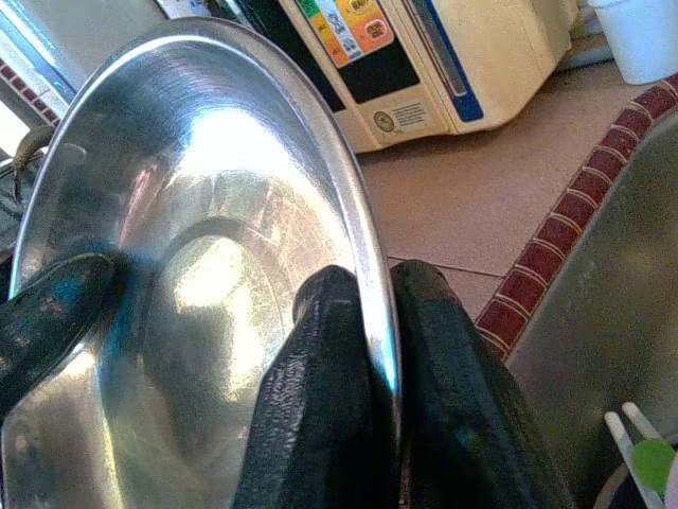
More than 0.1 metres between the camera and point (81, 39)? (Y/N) Y
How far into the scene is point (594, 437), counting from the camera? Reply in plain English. Measured from the camera, point (594, 437) is 0.227 metres away.
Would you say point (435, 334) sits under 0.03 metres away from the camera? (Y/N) N
